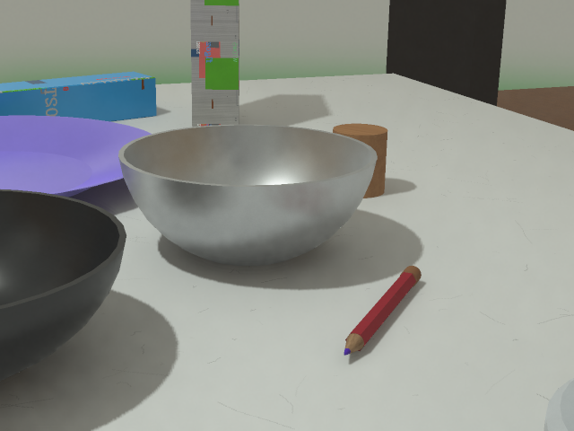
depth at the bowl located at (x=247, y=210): 45.2 centimeters
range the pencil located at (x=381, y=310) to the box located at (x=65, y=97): 49.9 centimeters
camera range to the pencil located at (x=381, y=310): 42.6 centimeters
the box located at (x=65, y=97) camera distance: 82.9 centimeters
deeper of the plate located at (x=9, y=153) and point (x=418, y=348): The plate located at (x=9, y=153)
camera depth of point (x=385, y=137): 63.0 centimeters
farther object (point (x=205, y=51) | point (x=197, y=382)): Point (x=205, y=51)
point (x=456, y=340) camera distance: 41.7 centimeters
